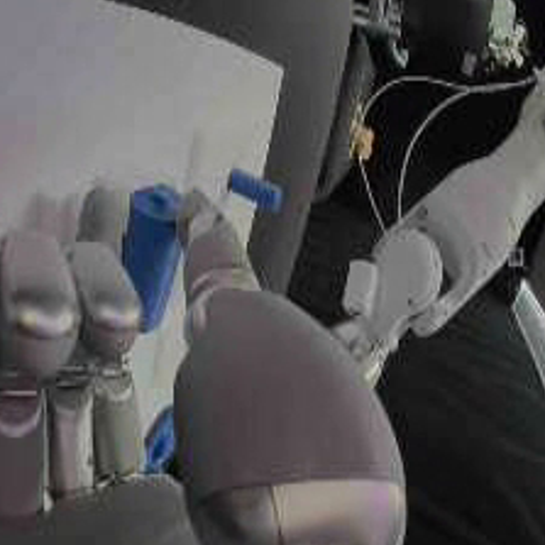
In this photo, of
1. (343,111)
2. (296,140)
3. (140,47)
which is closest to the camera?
(140,47)

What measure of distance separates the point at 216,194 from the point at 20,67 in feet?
0.567

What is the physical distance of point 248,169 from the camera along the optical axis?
11.71 inches

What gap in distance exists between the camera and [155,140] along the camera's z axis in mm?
160

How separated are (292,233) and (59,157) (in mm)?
543

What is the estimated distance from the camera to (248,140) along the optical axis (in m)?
0.277

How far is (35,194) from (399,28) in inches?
51.41

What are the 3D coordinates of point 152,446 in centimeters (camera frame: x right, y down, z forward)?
(-11.0, 13.8, 29.1)

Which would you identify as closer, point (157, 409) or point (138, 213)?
point (138, 213)

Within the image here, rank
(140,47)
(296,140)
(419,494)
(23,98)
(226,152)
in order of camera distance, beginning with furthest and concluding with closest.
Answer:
(419,494) → (296,140) → (226,152) → (140,47) → (23,98)

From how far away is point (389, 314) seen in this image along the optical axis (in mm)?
404

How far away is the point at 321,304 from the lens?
181.7cm

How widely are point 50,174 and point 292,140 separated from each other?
1.178 feet

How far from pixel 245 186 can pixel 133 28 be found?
0.136 m

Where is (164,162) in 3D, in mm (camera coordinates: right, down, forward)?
(-57, -50, 174)

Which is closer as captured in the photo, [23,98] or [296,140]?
[23,98]

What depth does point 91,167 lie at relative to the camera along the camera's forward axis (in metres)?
0.124

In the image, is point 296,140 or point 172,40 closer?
point 172,40

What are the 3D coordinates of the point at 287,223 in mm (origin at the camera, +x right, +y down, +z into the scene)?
(25, -65, 563)

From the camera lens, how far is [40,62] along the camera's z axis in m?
0.085

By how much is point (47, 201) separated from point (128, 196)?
4.9cm

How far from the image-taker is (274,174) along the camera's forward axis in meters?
0.399

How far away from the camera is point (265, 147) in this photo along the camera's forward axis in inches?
12.73
